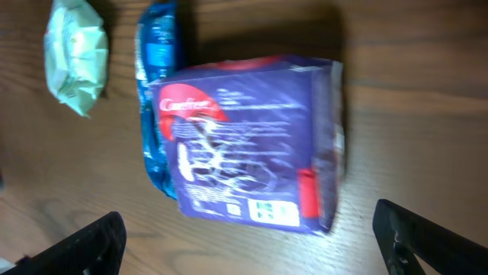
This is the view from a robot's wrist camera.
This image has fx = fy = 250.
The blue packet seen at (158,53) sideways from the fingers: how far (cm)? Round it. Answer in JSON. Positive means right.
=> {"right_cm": -7}
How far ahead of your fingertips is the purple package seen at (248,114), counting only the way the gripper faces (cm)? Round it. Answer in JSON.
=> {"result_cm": 8}
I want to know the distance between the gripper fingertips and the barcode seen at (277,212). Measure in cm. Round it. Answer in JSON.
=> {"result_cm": 8}
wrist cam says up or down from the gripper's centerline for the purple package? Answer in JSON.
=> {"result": "up"}
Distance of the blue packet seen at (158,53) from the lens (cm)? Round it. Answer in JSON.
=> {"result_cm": 20}
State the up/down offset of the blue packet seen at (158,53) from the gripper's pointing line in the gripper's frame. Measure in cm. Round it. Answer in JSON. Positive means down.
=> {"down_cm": -5}
